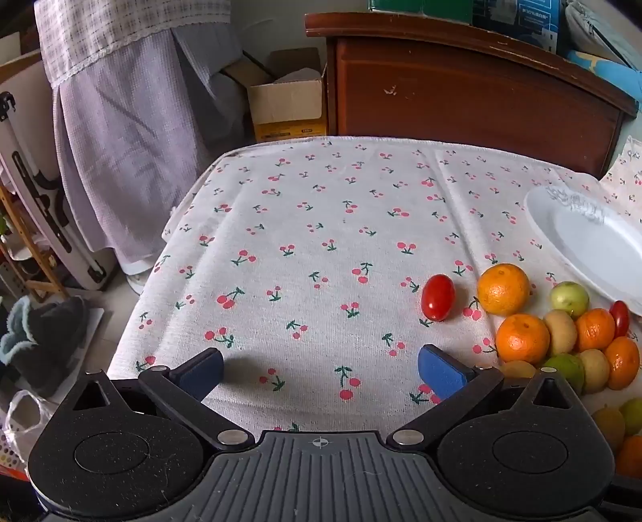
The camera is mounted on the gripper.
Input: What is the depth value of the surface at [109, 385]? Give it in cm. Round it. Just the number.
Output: 7
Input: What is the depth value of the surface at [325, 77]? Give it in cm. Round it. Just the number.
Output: 40
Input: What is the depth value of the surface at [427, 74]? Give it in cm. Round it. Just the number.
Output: 27
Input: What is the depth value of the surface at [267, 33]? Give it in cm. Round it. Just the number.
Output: 55
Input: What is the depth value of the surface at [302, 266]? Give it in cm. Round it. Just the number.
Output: 20
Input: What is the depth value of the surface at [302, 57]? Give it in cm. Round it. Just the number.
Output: 59
